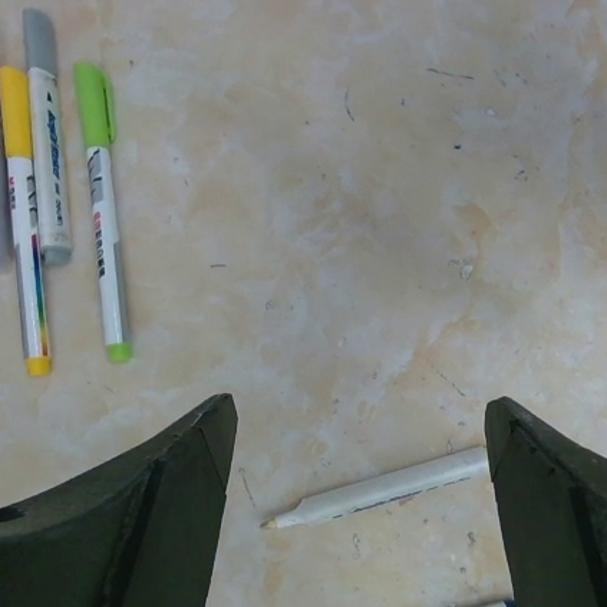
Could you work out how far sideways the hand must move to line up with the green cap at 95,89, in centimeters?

left: 12.7 cm

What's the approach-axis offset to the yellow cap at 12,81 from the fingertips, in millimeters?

~172 mm

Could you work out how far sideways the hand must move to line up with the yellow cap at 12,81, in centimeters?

left: 16.2 cm

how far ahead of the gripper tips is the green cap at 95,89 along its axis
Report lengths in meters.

~0.176 m

